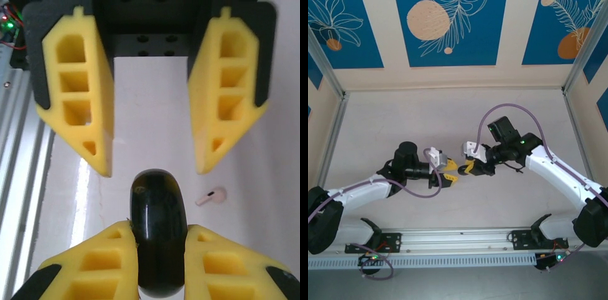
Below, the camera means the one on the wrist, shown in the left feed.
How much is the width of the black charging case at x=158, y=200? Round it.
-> 0.02 meters.
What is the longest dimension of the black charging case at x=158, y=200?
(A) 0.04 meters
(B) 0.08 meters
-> (A)
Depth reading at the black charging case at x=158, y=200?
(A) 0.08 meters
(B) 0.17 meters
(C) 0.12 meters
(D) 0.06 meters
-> (A)
